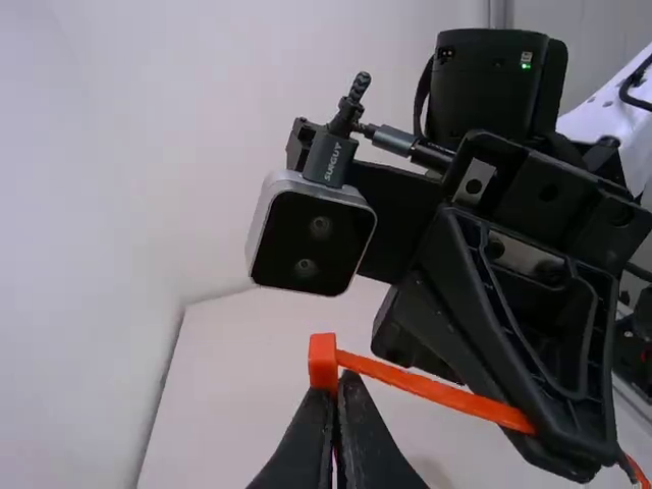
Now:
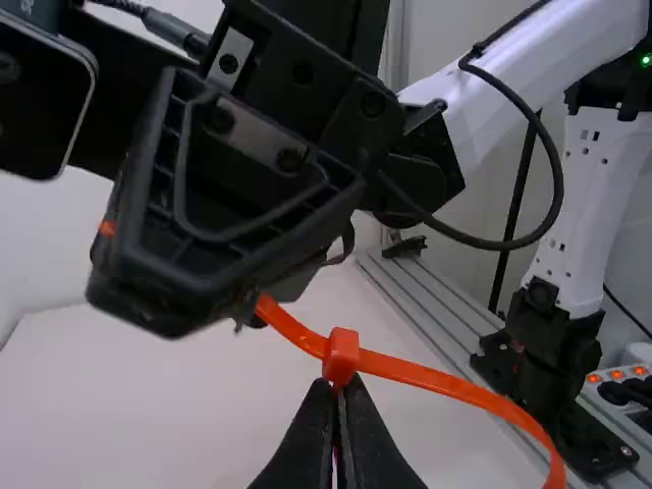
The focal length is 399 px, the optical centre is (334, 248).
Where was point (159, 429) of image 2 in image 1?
hidden
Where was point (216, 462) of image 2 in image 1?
hidden
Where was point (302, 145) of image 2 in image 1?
moved
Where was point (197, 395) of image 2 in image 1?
hidden
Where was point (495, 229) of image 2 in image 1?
hidden
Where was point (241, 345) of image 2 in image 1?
[366, 332]
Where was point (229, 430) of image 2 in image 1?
hidden
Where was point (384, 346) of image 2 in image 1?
hidden
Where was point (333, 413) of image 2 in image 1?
on the gripper
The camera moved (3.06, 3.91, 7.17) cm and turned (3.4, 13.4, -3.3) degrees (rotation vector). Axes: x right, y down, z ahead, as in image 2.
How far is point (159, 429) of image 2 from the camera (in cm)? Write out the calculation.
In image 1: hidden, so can't triangulate
Depth ≈ 51.0 cm
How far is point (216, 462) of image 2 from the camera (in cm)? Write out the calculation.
In image 1: hidden, so can't triangulate
Depth ≈ 46.6 cm
